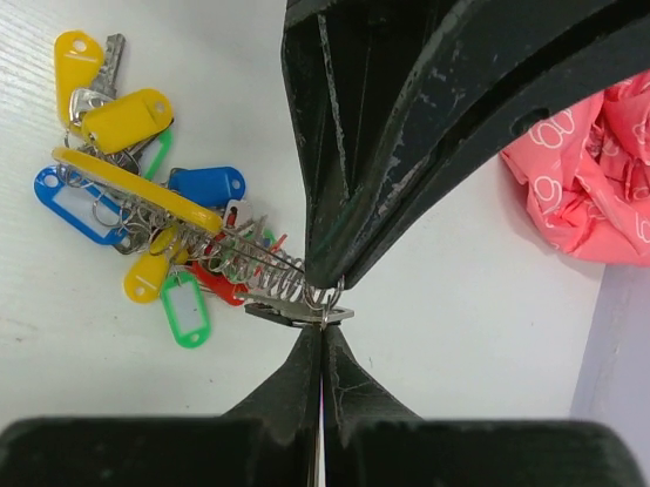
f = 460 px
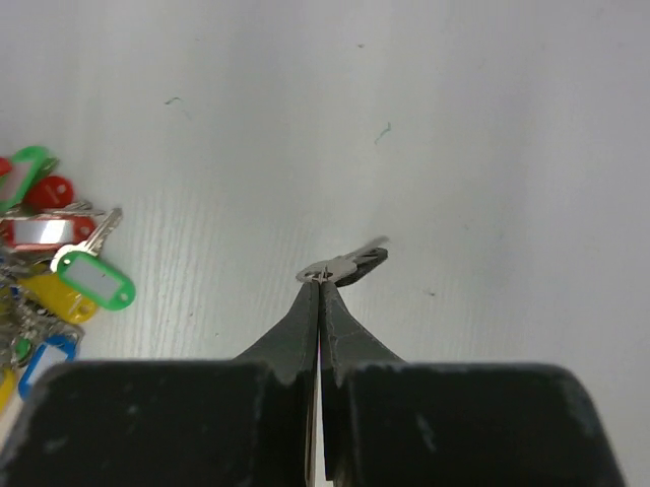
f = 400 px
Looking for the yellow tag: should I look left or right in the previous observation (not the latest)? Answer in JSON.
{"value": "left"}
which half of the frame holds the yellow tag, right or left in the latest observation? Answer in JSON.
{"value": "left"}
